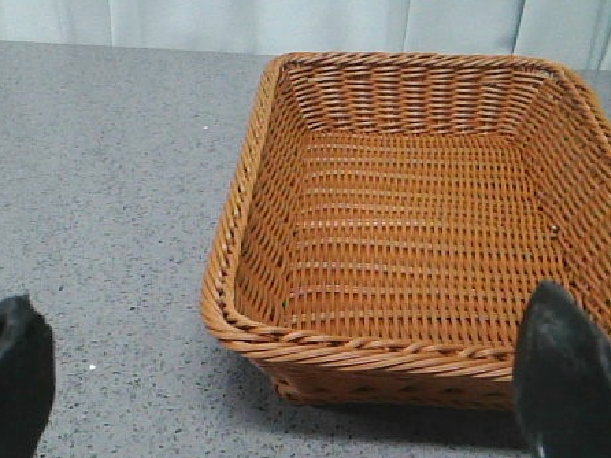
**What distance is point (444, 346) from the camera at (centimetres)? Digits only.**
28.0

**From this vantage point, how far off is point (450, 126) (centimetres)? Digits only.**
55.6

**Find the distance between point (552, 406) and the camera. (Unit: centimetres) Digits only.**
9.2

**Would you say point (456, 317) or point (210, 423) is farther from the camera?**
point (456, 317)

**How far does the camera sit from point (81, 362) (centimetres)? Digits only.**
35.6

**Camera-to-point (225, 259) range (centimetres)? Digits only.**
32.4

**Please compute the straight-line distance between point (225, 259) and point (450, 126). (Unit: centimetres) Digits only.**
29.8

